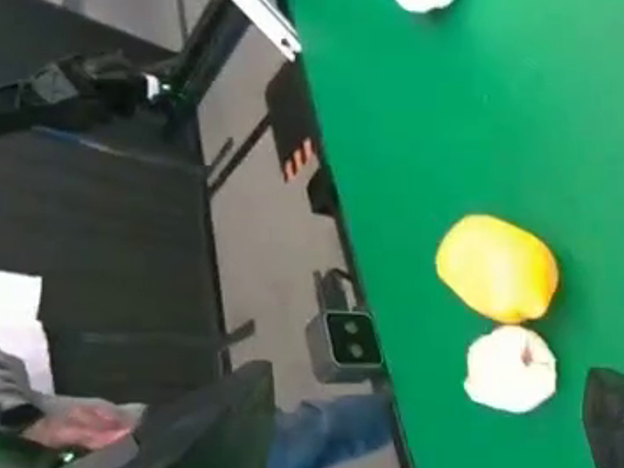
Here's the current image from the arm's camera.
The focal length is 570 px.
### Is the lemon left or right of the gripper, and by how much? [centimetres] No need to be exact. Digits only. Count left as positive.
-5

